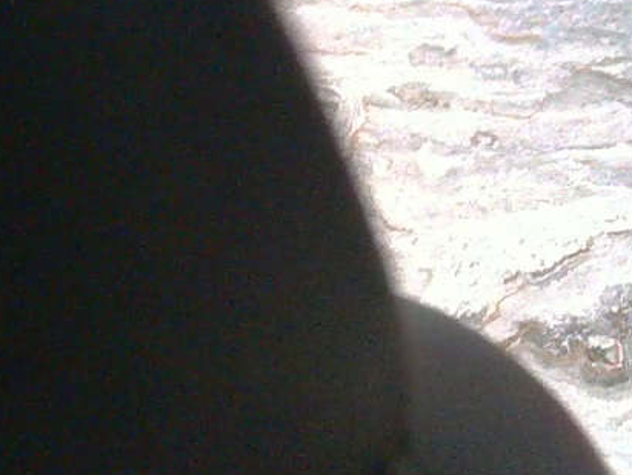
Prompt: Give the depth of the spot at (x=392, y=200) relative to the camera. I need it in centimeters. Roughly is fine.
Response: 33 centimeters

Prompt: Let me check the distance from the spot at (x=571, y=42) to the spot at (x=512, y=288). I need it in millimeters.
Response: 188 millimeters

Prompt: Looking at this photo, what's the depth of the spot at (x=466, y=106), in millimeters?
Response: 368 millimeters

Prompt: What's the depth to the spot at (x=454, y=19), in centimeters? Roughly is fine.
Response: 41 centimeters

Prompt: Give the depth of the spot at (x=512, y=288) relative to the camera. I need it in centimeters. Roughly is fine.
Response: 30 centimeters

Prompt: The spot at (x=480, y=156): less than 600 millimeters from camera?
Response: Yes

